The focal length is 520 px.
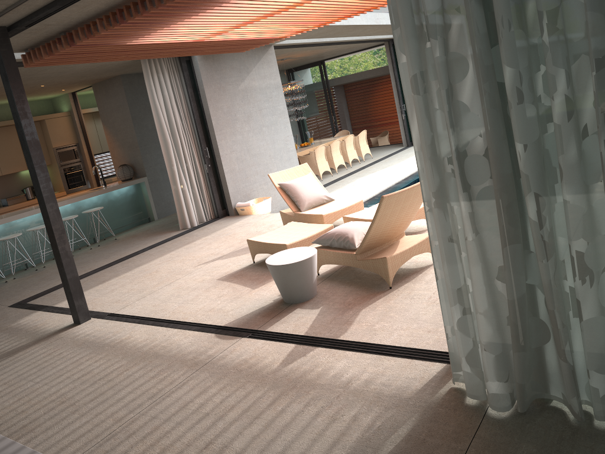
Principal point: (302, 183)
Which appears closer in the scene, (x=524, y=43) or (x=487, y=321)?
(x=524, y=43)

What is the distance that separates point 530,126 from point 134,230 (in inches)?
350

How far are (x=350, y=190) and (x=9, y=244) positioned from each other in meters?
6.37

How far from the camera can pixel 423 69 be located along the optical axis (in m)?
2.44

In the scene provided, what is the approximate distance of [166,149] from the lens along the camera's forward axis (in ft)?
28.8

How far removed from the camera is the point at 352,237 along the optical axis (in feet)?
15.8

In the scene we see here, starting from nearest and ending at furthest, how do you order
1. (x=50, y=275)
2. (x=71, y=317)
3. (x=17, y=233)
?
(x=71, y=317), (x=50, y=275), (x=17, y=233)

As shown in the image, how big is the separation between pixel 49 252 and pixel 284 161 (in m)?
4.59

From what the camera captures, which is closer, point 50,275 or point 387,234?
point 387,234

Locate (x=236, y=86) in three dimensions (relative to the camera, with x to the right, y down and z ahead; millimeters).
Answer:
(-1228, -1782, 9643)

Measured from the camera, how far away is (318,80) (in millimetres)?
18235

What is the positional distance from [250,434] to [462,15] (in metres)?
2.40

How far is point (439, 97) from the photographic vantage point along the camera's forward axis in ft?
8.28

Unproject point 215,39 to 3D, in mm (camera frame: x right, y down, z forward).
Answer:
(-1182, -1950, 7083)

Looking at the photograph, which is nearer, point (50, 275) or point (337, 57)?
point (50, 275)

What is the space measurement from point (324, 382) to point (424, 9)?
7.24 ft

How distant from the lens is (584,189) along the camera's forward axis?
2183mm

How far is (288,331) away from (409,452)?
68.9 inches

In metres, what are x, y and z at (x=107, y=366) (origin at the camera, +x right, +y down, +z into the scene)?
(-1.53, 1.44, 4.09)

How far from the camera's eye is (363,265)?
464 cm

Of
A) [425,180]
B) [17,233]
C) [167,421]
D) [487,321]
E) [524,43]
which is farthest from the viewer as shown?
[17,233]

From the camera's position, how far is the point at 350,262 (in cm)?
476

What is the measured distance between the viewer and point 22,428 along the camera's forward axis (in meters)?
3.43
